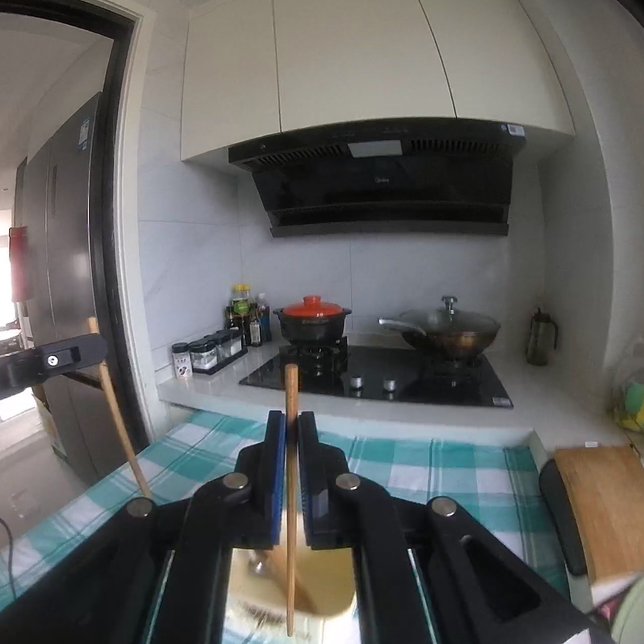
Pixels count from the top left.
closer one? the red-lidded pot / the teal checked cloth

The teal checked cloth.

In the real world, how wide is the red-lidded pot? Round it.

20 centimetres.

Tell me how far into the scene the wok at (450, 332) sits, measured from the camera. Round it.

71 centimetres.

